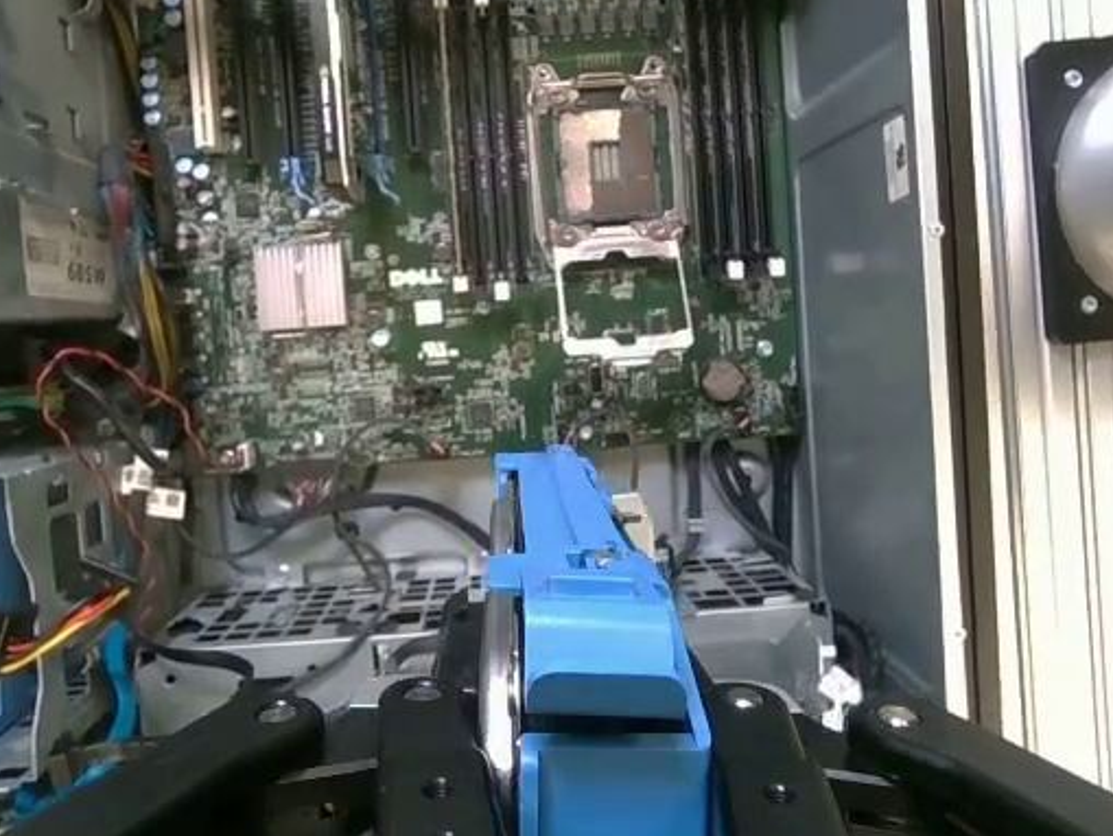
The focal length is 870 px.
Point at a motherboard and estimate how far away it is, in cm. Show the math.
Position in the image: (462, 114)
Edges: (162, 168), (782, 130)
Size in pixels = sqrt((782 - 162)^2 + (168 - 130)^2) = 621 px
Physical size: about 31.6 cm
Depth = focal length * physical size / size in pixels = 870 * 31.6 / 621 = 44.3 cm
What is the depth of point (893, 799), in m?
0.10
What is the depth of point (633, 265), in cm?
44.3
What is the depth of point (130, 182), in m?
0.38
